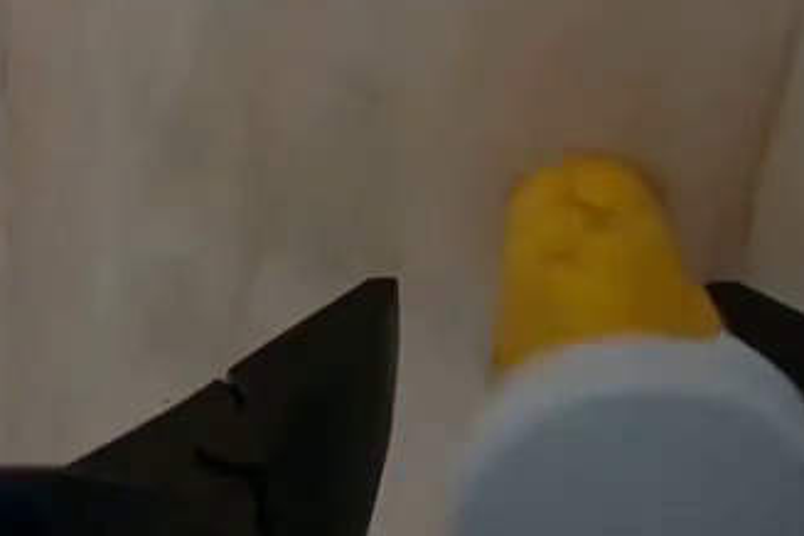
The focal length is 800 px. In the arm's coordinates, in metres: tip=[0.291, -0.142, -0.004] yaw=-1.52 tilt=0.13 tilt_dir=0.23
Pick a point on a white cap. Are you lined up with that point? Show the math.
White cap: pixel (645, 483)
Going straight down, the gripper lands at: (563, 323)
Gap right in the image ≈ 0.002 m
Gap up in the image ≈ 0.012 m (as if seen from straight overhead; perspective puts the point's pixel below the landing spot)
Image right, in the arm's axes = (cos(yaw), sin(yaw)) = (cos(-1.52), sin(-1.52)) = (0.051, -0.999)
Image up, in the arm's axes = (-sin(yaw), cos(yaw)) = (0.999, 0.051)
Move = gap right × image right + gap up × image up = 0.002 × (0.051, -0.999) + 0.012 × (0.999, 0.051) = (0.012, -0.001) m
Target = tip + move = (0.291, -0.142) + (0.012, -0.001) = (0.303, -0.143) m
Length of the move = √(0.012² + (-0.001)²) = 0.012 m
Lined up (within 0.02 m)? 0.012 < 0.02, so yes
